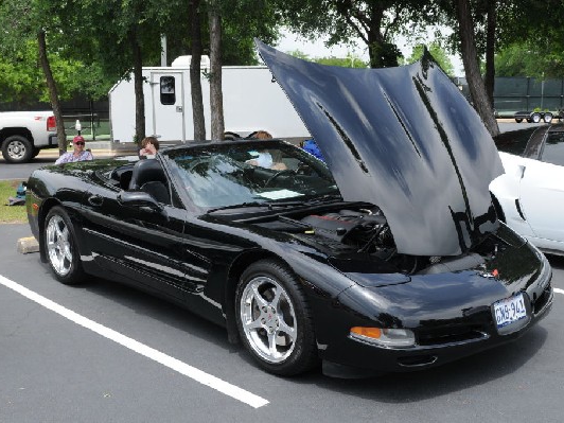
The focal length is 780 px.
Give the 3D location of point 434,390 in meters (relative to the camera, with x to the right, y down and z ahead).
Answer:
(0.84, 0.99, 4.33)

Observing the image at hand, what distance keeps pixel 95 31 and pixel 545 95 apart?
180 ft

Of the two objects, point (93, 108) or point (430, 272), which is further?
point (93, 108)

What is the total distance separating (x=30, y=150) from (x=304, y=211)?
18.7 meters

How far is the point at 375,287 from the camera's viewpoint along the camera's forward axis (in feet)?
13.7

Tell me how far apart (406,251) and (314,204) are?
1.17m

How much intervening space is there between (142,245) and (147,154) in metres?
4.58

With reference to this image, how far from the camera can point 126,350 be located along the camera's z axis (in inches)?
202

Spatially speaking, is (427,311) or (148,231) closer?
(427,311)

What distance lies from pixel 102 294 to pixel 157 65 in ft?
98.5

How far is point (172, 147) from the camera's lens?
5932 mm

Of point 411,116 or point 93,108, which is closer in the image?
point 411,116

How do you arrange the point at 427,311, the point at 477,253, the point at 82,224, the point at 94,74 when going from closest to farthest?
the point at 427,311 < the point at 477,253 < the point at 82,224 < the point at 94,74

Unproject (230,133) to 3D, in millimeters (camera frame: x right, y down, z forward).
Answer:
(-1489, -2271, 22546)

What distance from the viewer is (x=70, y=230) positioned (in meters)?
6.58

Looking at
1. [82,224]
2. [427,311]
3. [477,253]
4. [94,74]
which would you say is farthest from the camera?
[94,74]

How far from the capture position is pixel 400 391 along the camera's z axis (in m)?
4.33

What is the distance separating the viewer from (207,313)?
198 inches

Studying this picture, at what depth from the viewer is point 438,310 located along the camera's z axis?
163 inches

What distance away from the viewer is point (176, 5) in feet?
43.5

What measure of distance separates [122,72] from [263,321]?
53.6ft

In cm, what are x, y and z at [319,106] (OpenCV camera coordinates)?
(23, -63, 471)

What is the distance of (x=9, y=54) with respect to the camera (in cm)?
1526
